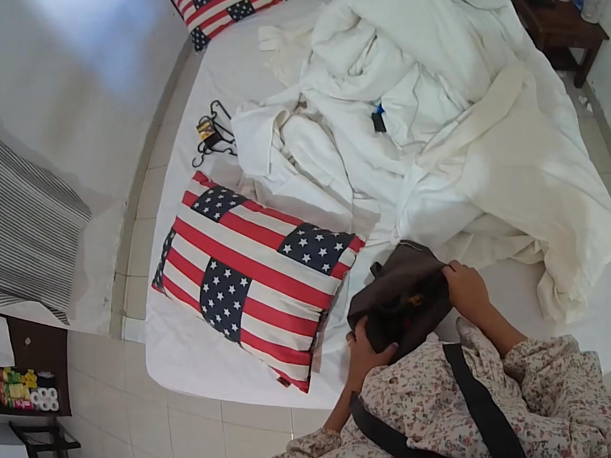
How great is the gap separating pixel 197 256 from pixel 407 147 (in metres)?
0.614

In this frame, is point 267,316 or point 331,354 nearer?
point 267,316

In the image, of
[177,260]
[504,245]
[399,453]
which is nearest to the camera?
[399,453]

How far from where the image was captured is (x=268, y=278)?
712 mm

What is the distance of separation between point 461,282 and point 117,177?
2105 mm

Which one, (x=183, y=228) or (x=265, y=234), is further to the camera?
(x=183, y=228)

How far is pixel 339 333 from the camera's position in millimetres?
796

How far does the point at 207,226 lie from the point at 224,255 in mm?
101

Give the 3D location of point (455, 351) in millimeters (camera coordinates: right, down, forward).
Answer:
(192, 169, 373)

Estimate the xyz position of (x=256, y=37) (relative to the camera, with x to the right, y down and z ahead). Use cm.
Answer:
(-26.6, -89.6, 132.7)

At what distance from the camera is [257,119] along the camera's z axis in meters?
0.950

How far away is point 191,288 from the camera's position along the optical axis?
0.785 meters

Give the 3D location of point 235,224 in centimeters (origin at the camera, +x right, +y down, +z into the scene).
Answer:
(-16.9, -1.0, 76.8)

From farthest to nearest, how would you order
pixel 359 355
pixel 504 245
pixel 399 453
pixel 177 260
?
pixel 177 260
pixel 504 245
pixel 359 355
pixel 399 453

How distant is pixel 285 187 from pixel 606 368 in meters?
1.093

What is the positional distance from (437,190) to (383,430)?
1.901ft

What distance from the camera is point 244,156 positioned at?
3.265 ft

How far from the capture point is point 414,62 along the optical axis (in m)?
0.760

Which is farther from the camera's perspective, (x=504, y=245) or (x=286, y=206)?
(x=286, y=206)

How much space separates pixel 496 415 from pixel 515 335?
0.299 metres

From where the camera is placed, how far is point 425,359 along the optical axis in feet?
1.241

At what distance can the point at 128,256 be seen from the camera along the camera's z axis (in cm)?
194.7

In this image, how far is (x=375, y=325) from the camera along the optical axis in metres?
0.683
